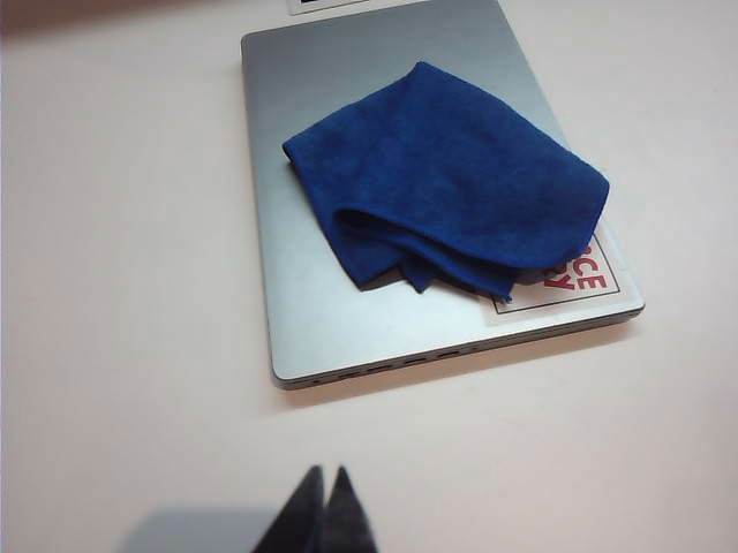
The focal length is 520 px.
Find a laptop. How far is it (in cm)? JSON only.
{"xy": [313, 289], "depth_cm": 33.5}
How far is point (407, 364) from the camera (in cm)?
32.1
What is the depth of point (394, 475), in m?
0.296
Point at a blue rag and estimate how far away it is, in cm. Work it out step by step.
Pixel: (450, 173)
Endpoints: (335, 256), (545, 133)
Apparent span = sqrt((545 - 335)^2 + (256 - 133)^2) = 243 px
True span: about 16.2 cm
Depth = focal length * true span / apparent span = 520 * 16.2 / 243 = 34.7 cm
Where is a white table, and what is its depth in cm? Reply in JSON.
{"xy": [117, 347], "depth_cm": 34.9}
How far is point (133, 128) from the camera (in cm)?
44.7
